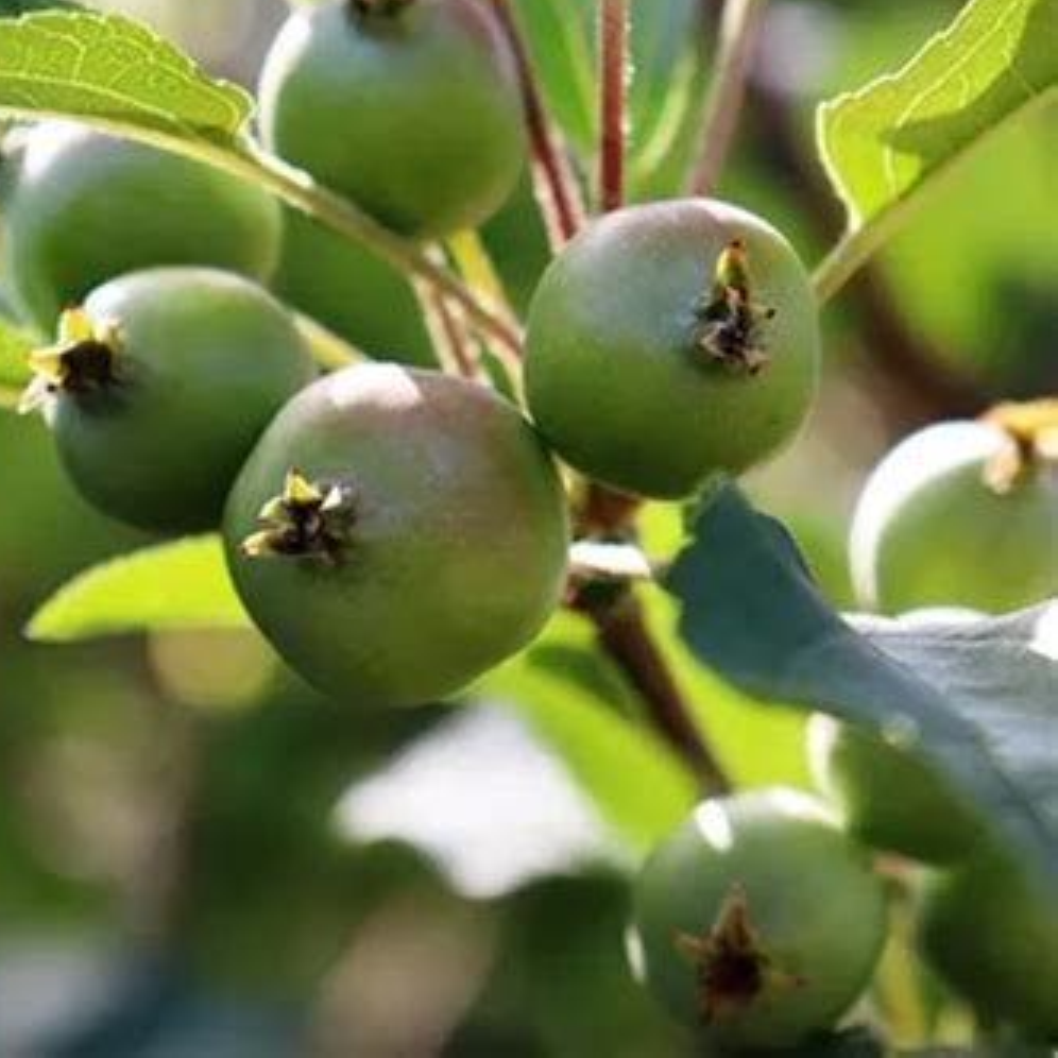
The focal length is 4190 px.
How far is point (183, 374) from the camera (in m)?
0.319
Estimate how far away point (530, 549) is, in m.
0.304
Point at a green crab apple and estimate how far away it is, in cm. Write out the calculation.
Position in the image: (396, 533)
Endpoints: (246, 607), (546, 460)
Size in pixels = sqrt((546 - 246)^2 + (607 - 460)^2) = 334 px
Actual size: about 2.4 cm
Depth = focal length * actual size / size in pixels = 4190 * 2.4 / 334 = 30.1 cm
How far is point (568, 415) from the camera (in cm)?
30.6
